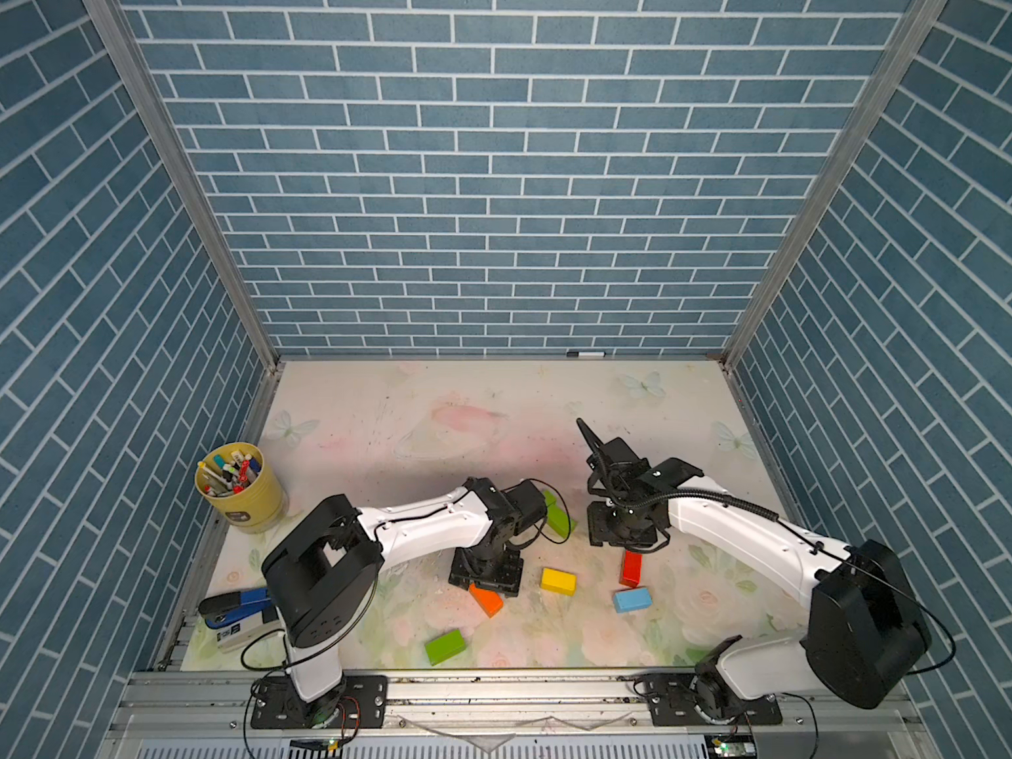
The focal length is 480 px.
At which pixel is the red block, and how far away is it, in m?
(630, 571), 0.877 m
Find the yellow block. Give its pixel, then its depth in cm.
(551, 580), 85.9 cm
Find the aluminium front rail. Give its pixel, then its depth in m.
(441, 731), 0.734 m
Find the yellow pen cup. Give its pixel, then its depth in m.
(235, 479), 0.899 m
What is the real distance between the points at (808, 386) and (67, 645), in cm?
131.7
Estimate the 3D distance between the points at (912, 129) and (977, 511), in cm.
58.1
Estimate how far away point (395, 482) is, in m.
1.040
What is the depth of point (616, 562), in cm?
89.9
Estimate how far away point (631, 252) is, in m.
1.040
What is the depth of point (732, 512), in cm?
54.1
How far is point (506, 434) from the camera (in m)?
1.086
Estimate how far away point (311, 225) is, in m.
0.989
